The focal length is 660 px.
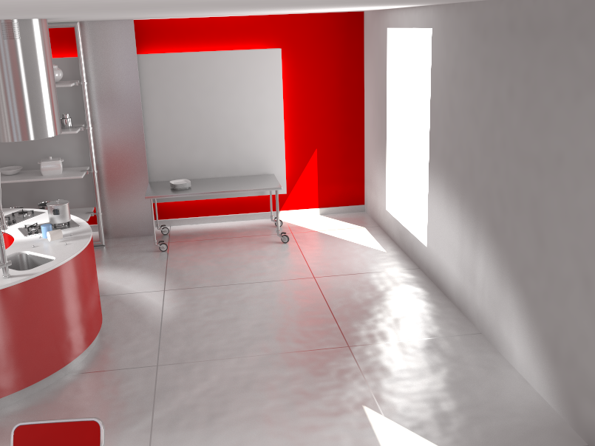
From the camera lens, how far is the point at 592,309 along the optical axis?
382 cm

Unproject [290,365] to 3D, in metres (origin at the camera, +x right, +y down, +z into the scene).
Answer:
(-0.06, 1.08, 4.99)

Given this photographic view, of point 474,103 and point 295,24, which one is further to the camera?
point 295,24

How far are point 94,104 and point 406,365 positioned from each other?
4815 millimetres

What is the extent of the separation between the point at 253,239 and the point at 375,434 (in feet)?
13.2

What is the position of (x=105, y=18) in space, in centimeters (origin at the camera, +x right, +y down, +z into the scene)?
(-188, -200, 632)

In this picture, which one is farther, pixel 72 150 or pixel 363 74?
pixel 363 74

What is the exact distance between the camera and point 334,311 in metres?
5.88

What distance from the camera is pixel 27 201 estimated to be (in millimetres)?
7852

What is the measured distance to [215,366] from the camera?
4992 mm

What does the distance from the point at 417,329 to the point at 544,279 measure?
1416 millimetres

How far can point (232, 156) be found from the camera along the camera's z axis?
26.6 ft

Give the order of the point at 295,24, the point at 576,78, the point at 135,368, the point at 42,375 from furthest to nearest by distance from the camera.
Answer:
the point at 295,24 → the point at 135,368 → the point at 42,375 → the point at 576,78

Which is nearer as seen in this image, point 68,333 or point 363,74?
point 68,333

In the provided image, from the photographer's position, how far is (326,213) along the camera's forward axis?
28.9 feet

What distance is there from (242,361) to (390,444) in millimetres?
1456

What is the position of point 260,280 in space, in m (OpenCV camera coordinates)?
(-0.37, 0.58, 6.63)

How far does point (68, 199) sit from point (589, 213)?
610cm

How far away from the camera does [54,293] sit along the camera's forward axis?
4689 millimetres

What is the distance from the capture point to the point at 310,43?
8149 mm

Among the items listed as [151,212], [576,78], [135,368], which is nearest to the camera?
[576,78]

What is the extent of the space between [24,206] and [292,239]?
129 inches

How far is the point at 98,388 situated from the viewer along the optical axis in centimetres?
473
